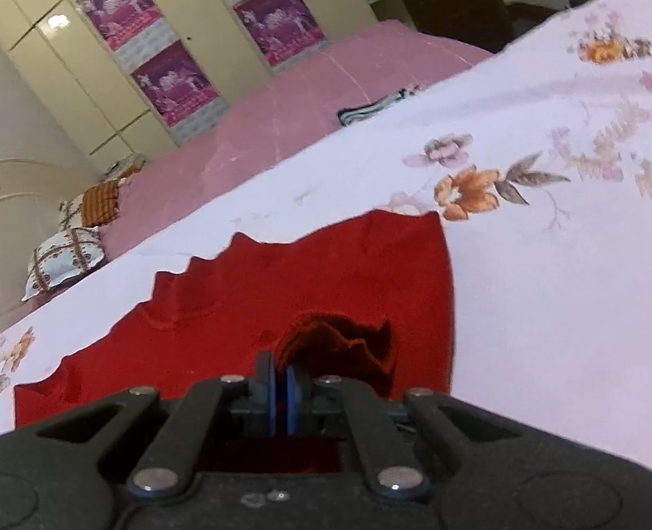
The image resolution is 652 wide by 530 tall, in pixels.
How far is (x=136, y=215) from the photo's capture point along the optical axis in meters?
1.595

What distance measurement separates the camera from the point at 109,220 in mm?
1749

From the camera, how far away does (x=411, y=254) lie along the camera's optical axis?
0.258m

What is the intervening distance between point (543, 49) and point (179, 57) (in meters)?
2.375

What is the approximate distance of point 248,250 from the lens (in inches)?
13.57

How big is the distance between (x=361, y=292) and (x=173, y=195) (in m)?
1.425

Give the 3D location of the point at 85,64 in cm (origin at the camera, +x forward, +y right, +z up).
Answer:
(204.9, -147.3, 127.5)

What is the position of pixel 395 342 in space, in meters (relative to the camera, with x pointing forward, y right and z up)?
(0.209, 0.036, -0.040)

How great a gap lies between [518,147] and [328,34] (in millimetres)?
2386

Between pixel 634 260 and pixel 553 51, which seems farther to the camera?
pixel 553 51

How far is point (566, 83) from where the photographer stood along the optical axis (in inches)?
12.12

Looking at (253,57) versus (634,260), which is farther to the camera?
(253,57)

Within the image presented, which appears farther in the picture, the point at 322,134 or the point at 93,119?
the point at 93,119

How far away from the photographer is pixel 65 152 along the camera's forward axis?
2.191 meters

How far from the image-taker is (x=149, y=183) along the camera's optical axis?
6.073 ft

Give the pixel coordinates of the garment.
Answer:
(235, 330)

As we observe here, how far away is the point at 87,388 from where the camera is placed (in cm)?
32.5

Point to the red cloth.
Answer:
(336, 341)

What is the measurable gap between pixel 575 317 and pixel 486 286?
5.8 centimetres
